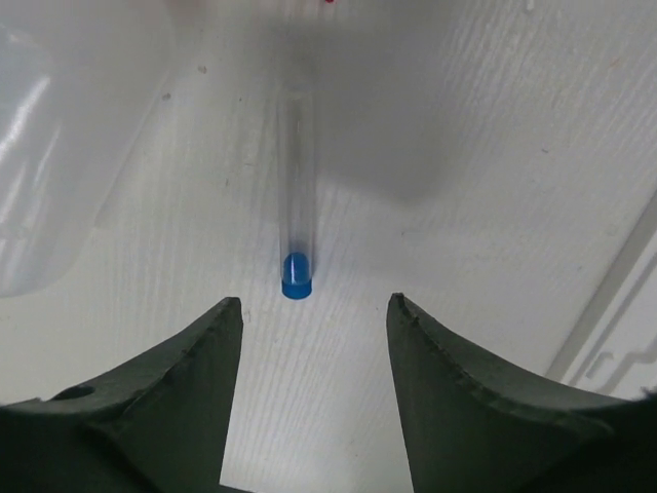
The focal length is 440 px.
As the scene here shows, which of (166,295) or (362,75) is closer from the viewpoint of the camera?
(362,75)

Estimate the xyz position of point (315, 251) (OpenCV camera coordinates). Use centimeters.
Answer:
(-0.5, 0.2, 18.2)

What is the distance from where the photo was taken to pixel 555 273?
0.178 meters

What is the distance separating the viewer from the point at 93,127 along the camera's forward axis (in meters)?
0.118

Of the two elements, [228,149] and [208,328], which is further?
[228,149]

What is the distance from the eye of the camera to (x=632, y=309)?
17.2cm

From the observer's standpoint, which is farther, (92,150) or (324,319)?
(324,319)

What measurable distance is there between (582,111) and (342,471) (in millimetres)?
241

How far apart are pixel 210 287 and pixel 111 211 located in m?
0.053

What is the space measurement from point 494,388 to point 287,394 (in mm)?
183

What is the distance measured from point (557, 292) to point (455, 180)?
0.068 meters

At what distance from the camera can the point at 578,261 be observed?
6.84 inches

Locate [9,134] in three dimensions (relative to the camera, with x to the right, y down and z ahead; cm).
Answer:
(-8.1, -2.9, 11.0)

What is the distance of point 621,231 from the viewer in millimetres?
165

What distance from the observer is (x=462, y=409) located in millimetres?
75

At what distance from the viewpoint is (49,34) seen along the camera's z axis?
0.316ft

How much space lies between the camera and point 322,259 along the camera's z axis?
0.185 m

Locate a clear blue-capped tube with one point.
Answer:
[296, 273]
